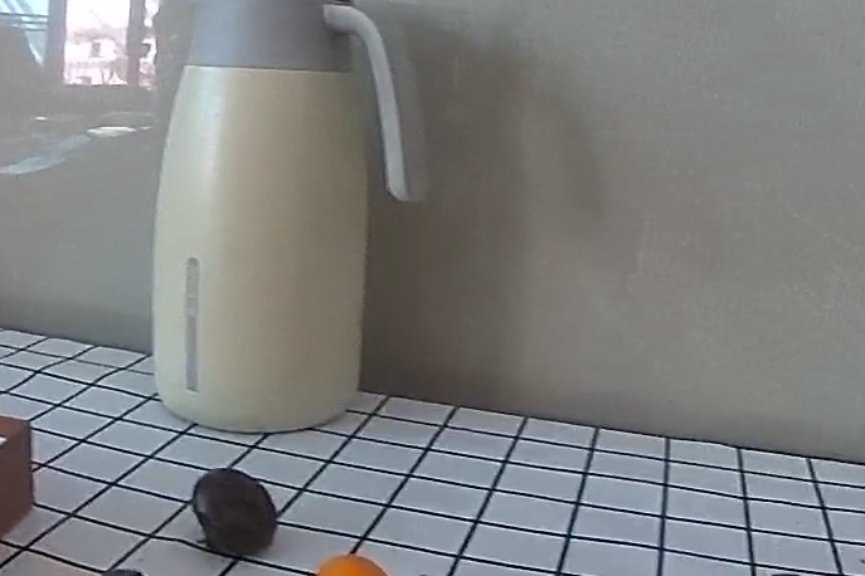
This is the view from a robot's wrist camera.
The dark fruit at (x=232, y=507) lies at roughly 414 millimetres from the camera.
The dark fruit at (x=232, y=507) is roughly 35 millimetres across.
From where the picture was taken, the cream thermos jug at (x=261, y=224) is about 526 millimetres away.
